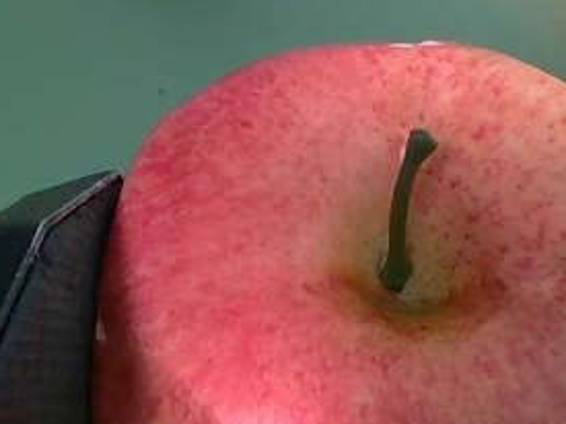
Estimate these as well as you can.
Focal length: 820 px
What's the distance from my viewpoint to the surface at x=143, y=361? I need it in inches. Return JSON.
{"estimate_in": 3.1}
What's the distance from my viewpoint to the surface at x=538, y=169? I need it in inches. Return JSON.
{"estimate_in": 3.4}
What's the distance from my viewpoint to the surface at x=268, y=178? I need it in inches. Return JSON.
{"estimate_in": 3.4}
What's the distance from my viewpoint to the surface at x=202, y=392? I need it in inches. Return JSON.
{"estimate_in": 3.0}
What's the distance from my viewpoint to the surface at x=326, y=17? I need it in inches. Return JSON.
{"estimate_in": 7.1}
